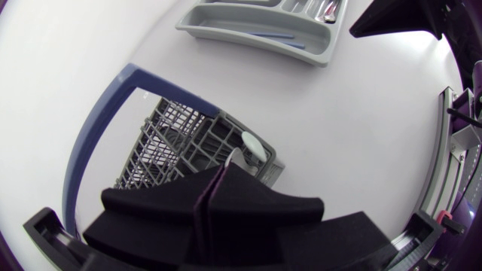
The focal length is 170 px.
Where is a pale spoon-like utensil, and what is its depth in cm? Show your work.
Position in the image: (252, 143)
Edge pixels: (242, 132), (267, 159)
Size in the image = √((267 - 242)² + (159 - 132)²) = 37 px
Real size ≈ 2.6 cm
Depth = focal length · real size / size in the image = 170 · 2.6 / 37 = 11.9 cm
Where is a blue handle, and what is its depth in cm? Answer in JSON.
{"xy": [89, 135], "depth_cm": 7.0}
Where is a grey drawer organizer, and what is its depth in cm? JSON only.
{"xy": [256, 37], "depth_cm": 26.0}
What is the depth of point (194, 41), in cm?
39.7
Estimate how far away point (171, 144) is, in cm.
16.2
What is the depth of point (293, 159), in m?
0.227
